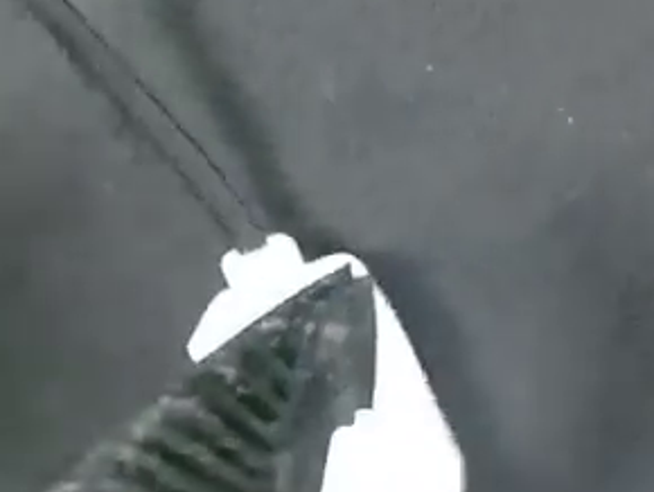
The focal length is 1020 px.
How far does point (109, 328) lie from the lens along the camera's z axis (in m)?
0.186

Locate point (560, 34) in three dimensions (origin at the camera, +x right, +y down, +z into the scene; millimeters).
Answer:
(39, -36, 168)

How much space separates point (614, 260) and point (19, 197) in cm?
10.3

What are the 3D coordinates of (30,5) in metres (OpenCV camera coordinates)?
(-0.047, -0.039, 0.169)

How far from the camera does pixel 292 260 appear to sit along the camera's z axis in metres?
0.180

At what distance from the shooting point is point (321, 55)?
17.0 cm

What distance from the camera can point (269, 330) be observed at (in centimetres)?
11.6

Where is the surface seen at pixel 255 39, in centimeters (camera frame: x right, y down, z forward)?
(-1.2, -3.4, 17.0)

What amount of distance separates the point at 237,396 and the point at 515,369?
93 millimetres

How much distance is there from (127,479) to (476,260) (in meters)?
0.099

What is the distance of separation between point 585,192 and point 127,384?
88 mm

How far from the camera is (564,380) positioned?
0.617 ft

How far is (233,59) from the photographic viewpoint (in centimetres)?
17.1

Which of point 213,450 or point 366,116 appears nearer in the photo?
point 213,450

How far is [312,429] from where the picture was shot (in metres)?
0.112

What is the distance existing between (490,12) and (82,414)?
0.101 m

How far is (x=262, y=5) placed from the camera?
0.550 ft

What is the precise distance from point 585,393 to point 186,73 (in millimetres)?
92

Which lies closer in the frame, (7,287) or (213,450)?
(213,450)

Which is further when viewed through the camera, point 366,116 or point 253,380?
point 366,116

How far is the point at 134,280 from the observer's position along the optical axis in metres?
0.184
